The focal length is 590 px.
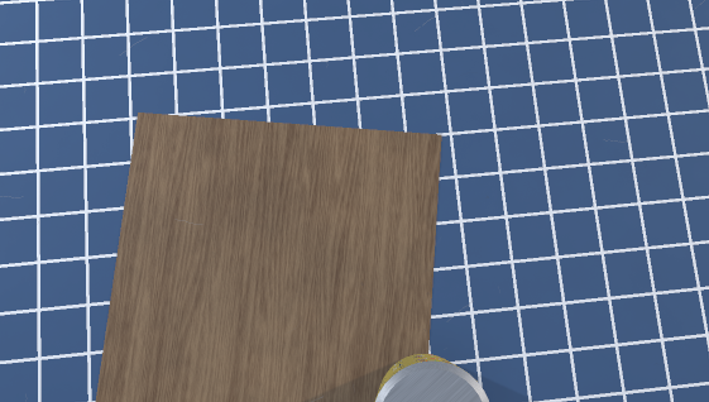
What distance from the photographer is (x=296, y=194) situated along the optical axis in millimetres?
465

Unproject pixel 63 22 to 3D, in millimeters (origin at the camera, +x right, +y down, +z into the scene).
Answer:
(-228, -140, 510)

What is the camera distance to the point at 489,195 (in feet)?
1.488

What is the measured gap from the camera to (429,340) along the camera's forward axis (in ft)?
1.418

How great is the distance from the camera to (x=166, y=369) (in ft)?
1.452

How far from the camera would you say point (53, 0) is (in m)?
0.515

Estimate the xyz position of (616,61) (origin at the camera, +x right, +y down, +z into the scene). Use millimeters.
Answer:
(213, -114, 470)

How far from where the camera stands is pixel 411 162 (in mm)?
463

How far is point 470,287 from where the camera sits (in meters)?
0.439

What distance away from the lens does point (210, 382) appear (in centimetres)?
43.8

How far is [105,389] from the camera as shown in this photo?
44.3 cm

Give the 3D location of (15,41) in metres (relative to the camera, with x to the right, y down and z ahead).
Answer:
(-0.264, -0.124, 0.509)
